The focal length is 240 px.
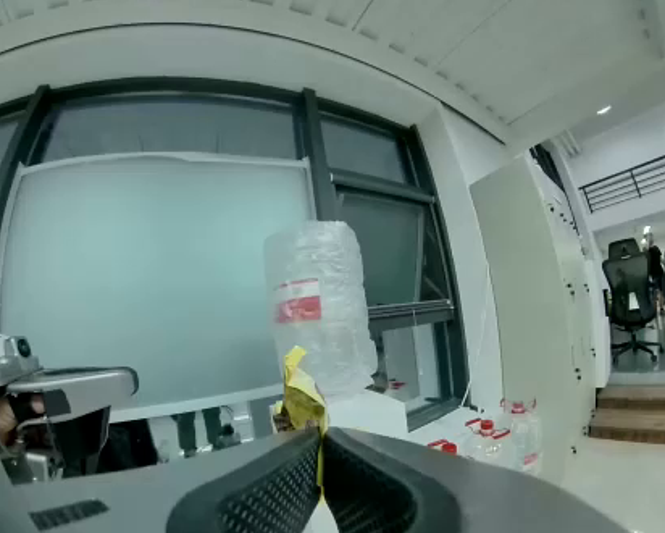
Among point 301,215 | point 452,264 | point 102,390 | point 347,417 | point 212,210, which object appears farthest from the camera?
point 452,264

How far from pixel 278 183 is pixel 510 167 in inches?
58.25

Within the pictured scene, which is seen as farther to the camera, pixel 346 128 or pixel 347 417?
pixel 346 128

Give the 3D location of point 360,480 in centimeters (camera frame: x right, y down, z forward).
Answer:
(1.1, 7.5, 6.7)

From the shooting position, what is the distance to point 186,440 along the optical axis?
2.875 ft

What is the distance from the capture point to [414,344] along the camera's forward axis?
1.952m

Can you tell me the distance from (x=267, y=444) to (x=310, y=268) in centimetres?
54.1

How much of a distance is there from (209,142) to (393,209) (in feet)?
4.211

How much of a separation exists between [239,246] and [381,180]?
1.032 m

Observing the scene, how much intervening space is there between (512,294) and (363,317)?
1.317m

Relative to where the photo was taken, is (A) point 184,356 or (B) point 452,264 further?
(B) point 452,264

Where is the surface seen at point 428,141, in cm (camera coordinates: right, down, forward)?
(83.5, -110.8, 200.2)

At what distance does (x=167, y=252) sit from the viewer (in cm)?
98.3

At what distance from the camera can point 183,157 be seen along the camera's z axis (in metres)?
1.112

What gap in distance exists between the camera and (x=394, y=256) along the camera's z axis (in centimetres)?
170.9

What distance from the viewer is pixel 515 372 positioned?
128.0cm

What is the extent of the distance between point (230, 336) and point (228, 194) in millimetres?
718

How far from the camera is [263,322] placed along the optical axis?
112.6cm

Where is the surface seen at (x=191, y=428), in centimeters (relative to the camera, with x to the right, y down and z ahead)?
(-68.3, 76.4, 90.4)

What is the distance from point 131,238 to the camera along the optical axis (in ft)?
3.007

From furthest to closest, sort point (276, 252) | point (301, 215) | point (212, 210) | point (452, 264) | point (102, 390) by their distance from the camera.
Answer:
point (452, 264), point (301, 215), point (212, 210), point (276, 252), point (102, 390)

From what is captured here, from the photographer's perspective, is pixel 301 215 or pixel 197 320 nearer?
pixel 197 320

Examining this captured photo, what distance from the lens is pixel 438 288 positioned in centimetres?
179.2
